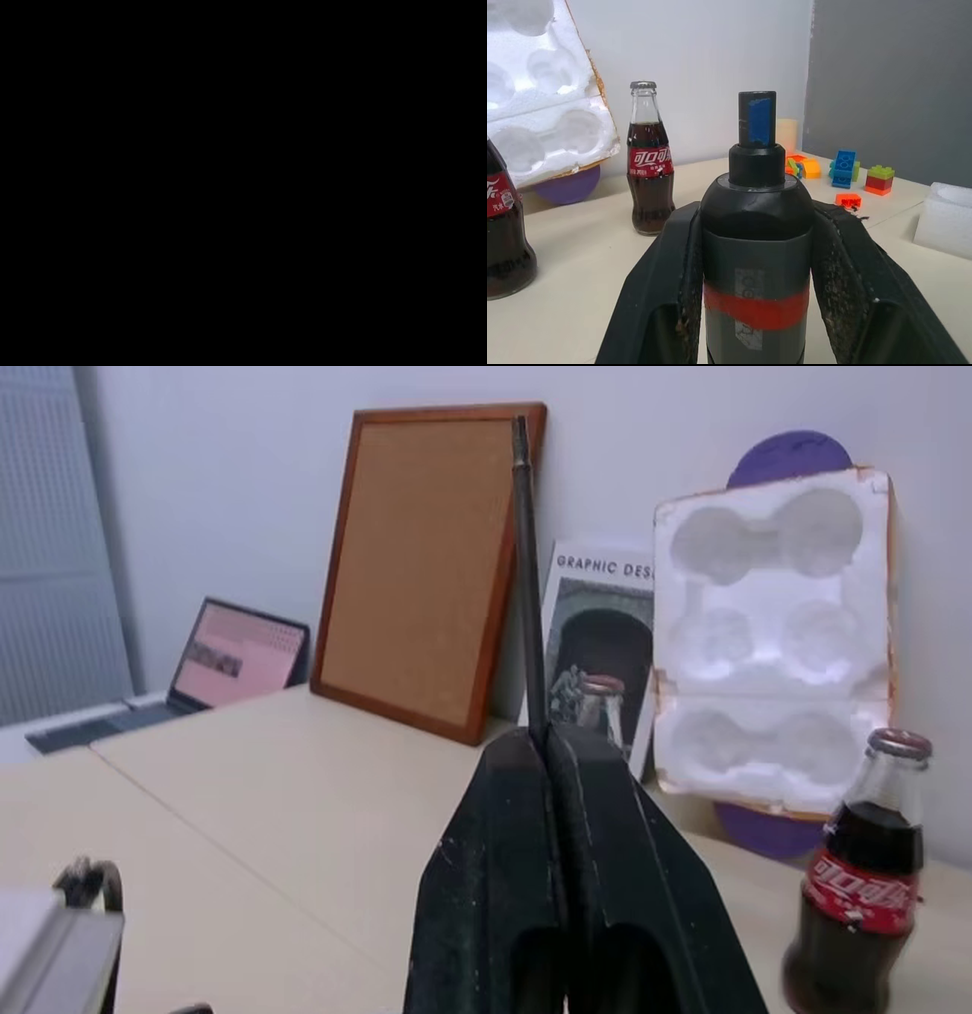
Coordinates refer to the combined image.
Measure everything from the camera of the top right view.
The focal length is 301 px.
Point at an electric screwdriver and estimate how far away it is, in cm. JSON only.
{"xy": [756, 250], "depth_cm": 7.8}
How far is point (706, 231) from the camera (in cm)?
8.4
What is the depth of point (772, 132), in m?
0.080
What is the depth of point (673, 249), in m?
0.071
